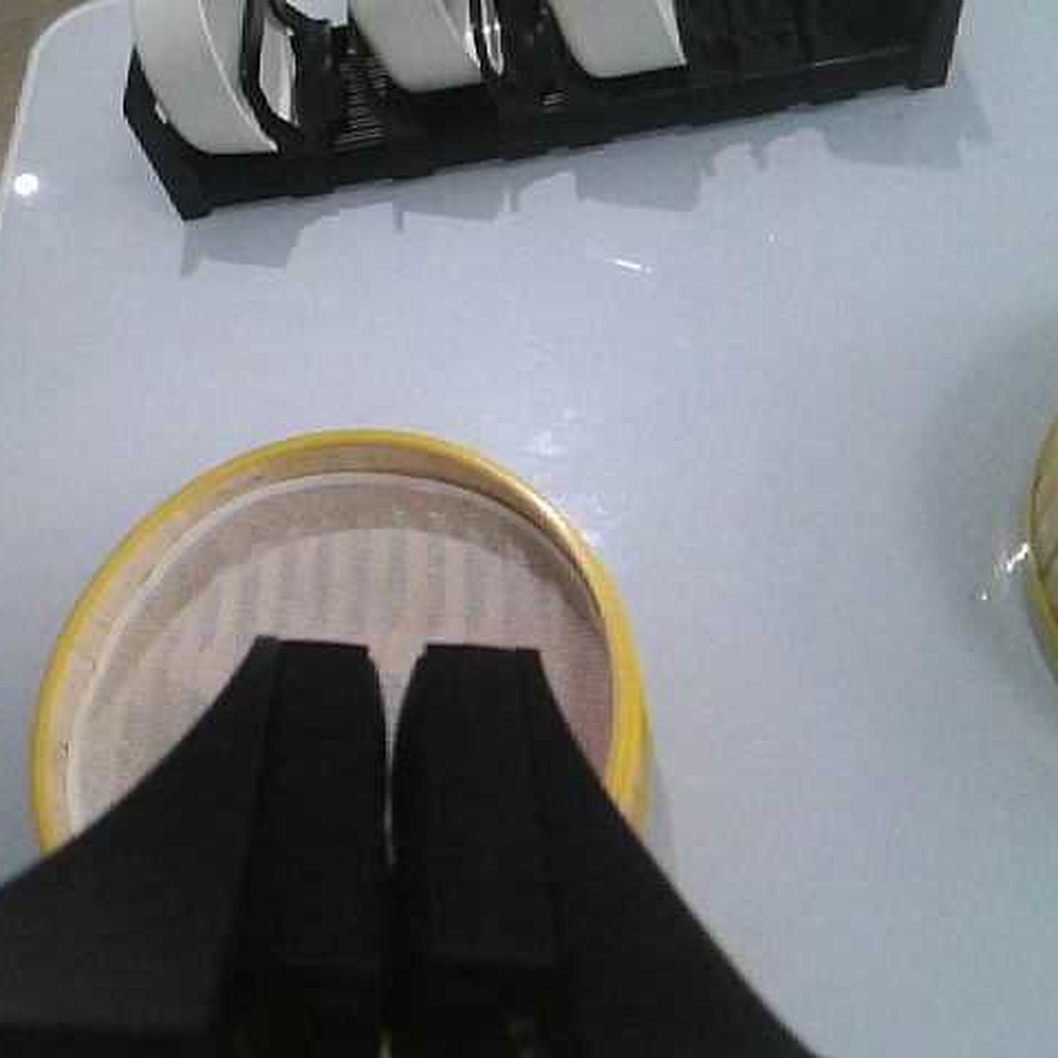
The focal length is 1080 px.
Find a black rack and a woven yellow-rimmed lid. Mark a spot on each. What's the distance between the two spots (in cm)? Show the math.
Black rack: at (761, 56), depth ≈ 54.0 cm
Woven yellow-rimmed lid: at (389, 541), depth ≈ 45.1 cm
Offset in the image plane ≈ 29.9 cm
Depth offset = 54.0 - 45.1 = 8.9 cm
Distance = √(offset in the image plane² + depth offset²) = √(29.9² + 8.9²) = 31.2 cm
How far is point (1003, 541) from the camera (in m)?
0.415
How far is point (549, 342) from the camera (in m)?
0.514
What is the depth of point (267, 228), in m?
0.599
